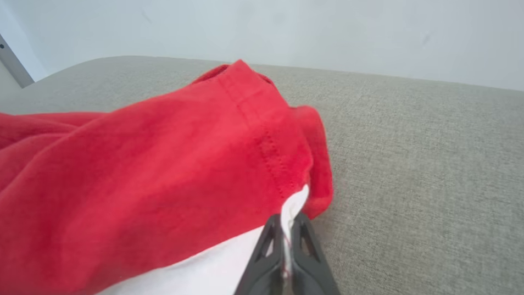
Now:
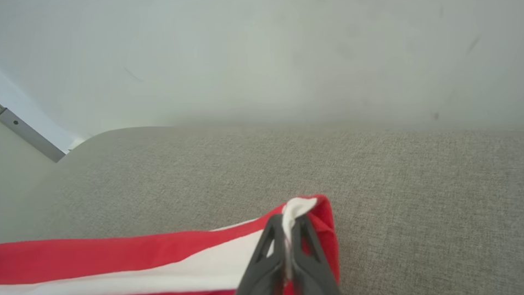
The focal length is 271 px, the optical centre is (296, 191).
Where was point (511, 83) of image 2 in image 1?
[445, 68]
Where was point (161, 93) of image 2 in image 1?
[171, 41]
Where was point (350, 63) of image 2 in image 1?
[341, 37]
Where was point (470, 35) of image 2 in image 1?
[423, 28]
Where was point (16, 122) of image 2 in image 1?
[2, 46]
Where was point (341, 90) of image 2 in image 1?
[330, 59]
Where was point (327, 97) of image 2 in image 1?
[317, 63]
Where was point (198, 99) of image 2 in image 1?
[206, 51]
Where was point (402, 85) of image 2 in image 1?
[374, 60]
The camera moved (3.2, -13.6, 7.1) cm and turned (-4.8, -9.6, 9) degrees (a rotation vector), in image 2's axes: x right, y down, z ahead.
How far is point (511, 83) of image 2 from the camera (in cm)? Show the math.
Same point in image 1: (445, 68)
Lens distortion: too large to triangulate
Depth by eye ≈ 25.1 cm
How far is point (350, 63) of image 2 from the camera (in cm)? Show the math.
Same point in image 1: (341, 37)
Lens distortion: small
With the camera's turn undone = (341, 37) rotated by (4.8, 9.6, -9) degrees = (364, -11)
Shift in y = -11 - 63 = -74 px
Pixels from centre = -11 - 191 = -202 px
Depth = (focal length × move down - pixels from centre × move ahead) / shift = (271 × (-13.6) - (-202) × 7.1) / (-74) = (-3685.6 - (-1434.2)) / (-74) = -2251.4 / (-74) = 30.4 cm
